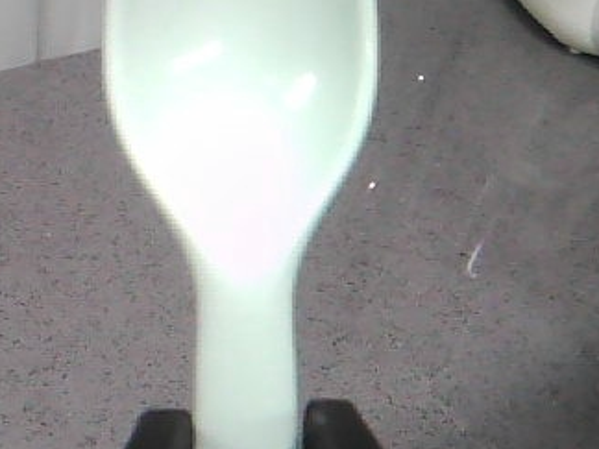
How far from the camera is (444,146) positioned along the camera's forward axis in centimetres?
83.2

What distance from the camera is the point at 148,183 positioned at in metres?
0.150

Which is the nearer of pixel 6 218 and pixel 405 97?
pixel 6 218

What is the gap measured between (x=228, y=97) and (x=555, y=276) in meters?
0.606

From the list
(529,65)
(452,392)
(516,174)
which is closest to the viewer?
(452,392)

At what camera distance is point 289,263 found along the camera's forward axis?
128 millimetres

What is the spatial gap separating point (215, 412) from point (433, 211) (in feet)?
2.173

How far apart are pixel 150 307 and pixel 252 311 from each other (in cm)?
52.3

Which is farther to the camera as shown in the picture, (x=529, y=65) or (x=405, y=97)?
(x=529, y=65)

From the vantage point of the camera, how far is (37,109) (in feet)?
2.495

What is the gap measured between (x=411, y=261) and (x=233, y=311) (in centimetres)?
60.0

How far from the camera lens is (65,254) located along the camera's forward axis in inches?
25.55

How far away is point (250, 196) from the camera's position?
0.155 m

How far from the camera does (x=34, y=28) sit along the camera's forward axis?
0.786m

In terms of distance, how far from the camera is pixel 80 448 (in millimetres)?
539

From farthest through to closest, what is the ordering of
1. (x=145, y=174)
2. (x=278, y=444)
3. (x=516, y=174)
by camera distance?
(x=516, y=174) > (x=145, y=174) > (x=278, y=444)

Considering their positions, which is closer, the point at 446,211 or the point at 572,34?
the point at 446,211

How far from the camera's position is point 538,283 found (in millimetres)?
722

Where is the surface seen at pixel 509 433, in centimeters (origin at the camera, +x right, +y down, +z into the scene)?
(13.6, 13.7, 60.8)

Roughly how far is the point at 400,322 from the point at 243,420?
55.8 centimetres

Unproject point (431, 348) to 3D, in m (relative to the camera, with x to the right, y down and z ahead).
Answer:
(0.092, 0.087, 0.647)

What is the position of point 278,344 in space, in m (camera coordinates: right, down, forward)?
(-0.003, 0.015, 0.115)

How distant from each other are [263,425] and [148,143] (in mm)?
63
